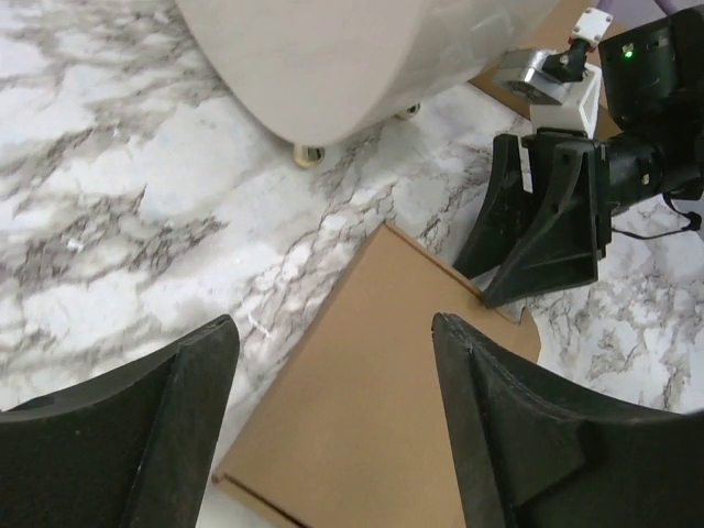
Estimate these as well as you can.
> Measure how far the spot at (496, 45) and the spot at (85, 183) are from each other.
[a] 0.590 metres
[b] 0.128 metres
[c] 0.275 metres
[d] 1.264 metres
c
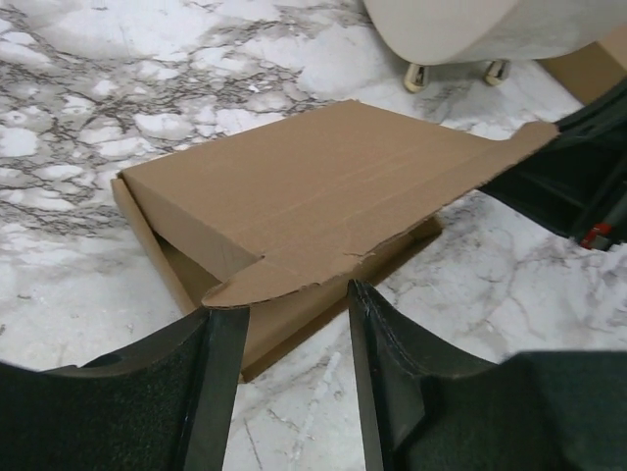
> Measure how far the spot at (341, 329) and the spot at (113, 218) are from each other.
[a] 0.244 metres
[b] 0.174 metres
b
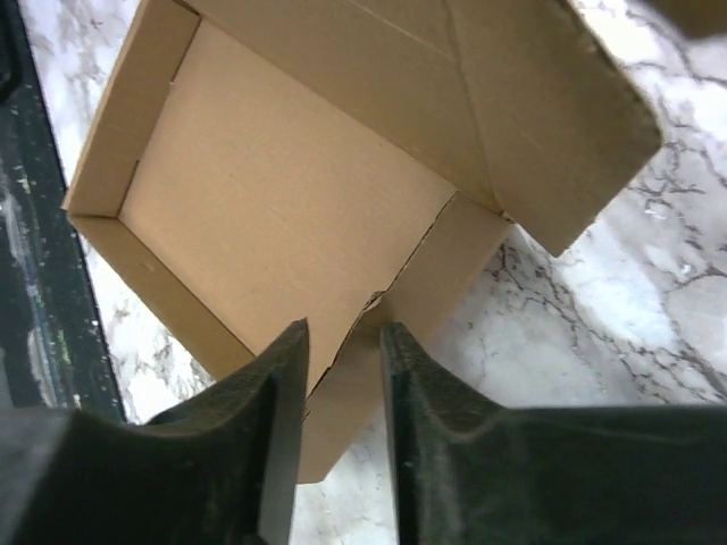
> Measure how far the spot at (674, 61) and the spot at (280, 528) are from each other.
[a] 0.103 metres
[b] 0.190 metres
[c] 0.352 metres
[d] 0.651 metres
b
